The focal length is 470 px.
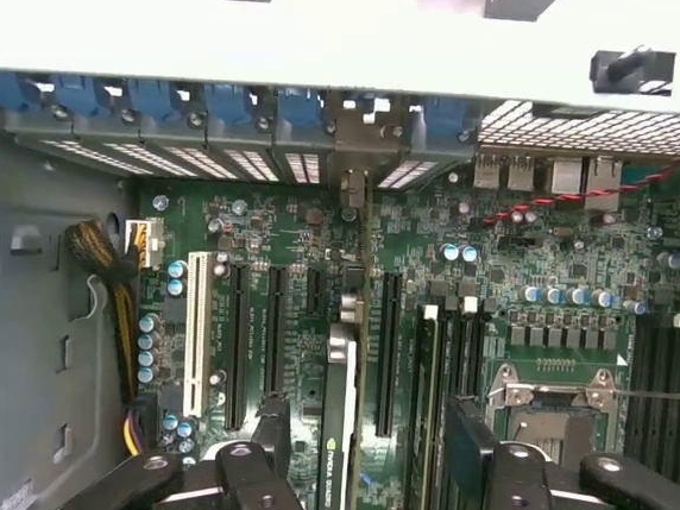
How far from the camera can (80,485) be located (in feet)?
0.679

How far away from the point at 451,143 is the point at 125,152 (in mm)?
116

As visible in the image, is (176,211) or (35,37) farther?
(176,211)

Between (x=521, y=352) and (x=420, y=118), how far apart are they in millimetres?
167

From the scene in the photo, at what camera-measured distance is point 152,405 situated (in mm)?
244

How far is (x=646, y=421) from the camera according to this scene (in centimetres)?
25.9

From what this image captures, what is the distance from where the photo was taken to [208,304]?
244 millimetres

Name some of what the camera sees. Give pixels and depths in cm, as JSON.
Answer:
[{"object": "motherboard", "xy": [533, 274], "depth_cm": 25.6}]

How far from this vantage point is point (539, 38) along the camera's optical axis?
4.03 inches

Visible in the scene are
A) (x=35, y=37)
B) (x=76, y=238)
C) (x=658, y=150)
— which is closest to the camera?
(x=35, y=37)

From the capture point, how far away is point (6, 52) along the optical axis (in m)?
0.098

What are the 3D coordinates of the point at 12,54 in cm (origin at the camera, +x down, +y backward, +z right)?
(-4.2, -9.8, -6.9)

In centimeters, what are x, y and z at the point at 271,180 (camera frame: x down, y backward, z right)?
(-3.7, -23.2, -3.4)

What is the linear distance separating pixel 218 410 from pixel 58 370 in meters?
0.088

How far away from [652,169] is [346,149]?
0.623 feet

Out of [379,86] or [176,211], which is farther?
[176,211]

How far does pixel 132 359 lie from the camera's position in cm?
24.4

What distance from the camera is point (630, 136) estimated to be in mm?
190
